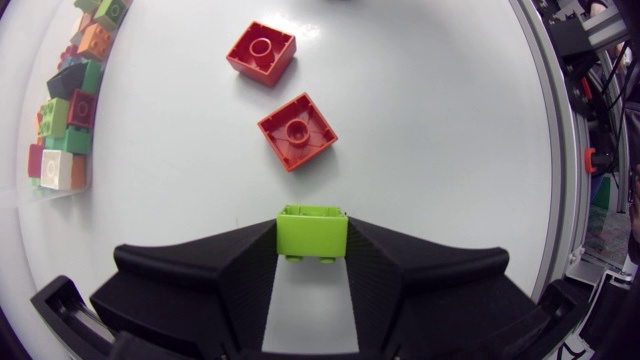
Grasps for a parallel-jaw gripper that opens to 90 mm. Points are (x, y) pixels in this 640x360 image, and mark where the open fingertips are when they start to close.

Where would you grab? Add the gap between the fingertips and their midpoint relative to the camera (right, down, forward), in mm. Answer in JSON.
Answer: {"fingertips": [[227, 106], [304, 22]], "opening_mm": 80, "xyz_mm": [-29, -68, 137]}

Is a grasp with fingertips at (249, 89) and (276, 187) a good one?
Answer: No

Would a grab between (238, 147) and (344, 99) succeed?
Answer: Yes

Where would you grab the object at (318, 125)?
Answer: [[260, 161], [335, 111]]

